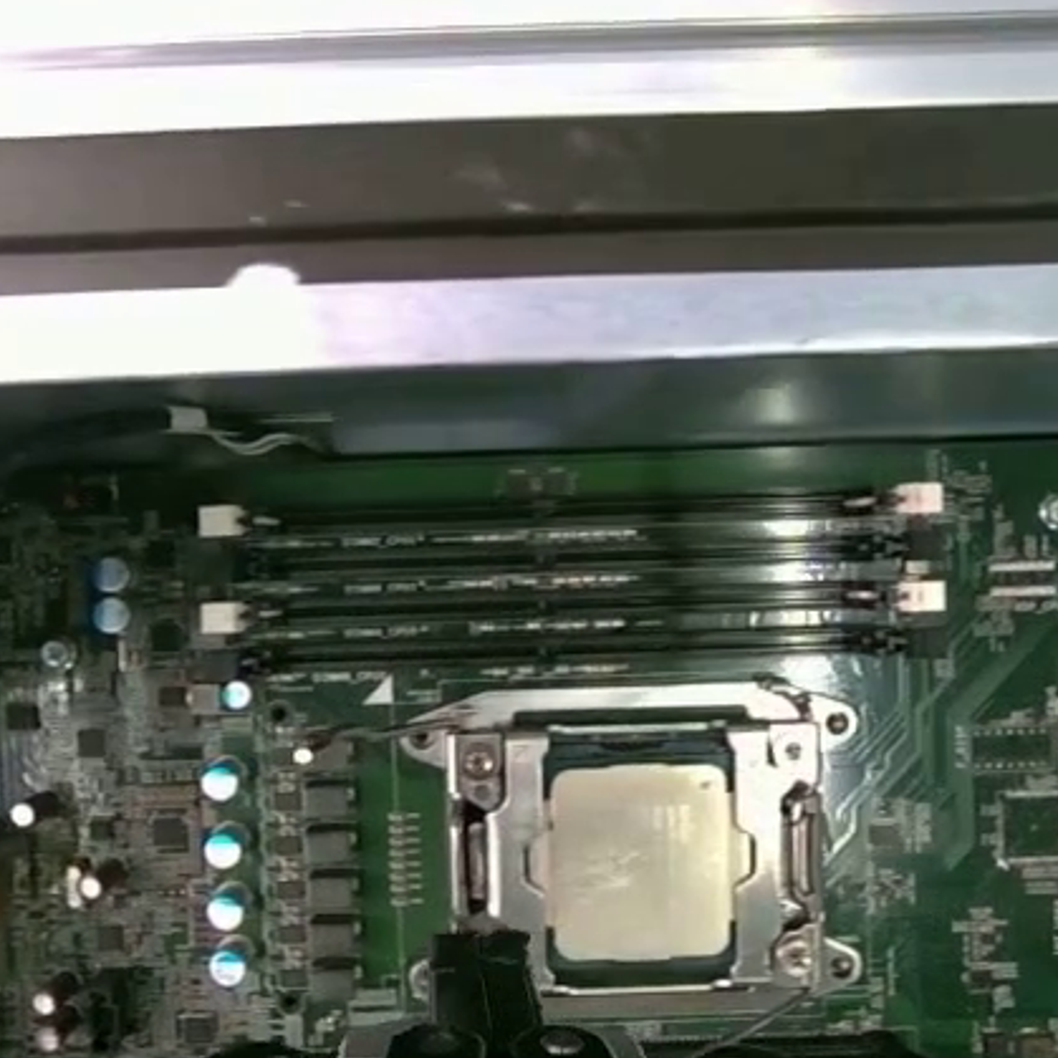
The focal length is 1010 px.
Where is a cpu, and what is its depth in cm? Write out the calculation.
Pixel: (635, 847)
Edges: (643, 763), (643, 963)
Apparent size = 963 - 763 = 200 px
Actual size ~ 4.5 cm
Depth = focal length * actual size / apparent size = 1010 * 4.5 / 200 = 22.7 cm
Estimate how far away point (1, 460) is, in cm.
18.3
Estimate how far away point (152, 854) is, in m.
0.230
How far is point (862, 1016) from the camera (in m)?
0.230
